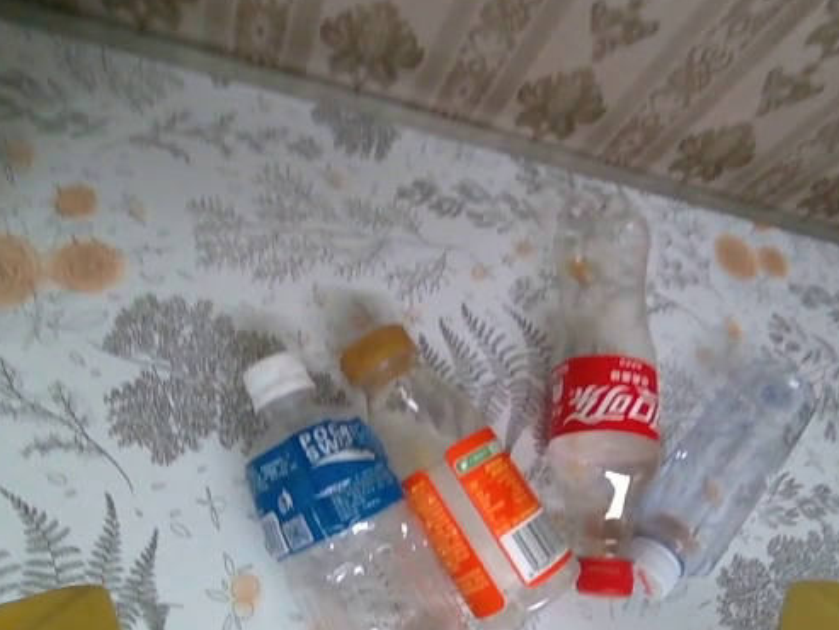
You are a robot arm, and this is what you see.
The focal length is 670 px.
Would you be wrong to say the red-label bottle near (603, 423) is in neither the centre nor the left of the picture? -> no
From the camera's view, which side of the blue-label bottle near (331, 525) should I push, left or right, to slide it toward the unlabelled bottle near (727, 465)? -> left
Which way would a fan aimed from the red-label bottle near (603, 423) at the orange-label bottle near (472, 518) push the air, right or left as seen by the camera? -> left
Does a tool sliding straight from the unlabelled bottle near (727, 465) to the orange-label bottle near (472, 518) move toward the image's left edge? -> yes
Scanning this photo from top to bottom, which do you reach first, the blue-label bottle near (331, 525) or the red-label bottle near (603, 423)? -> the red-label bottle
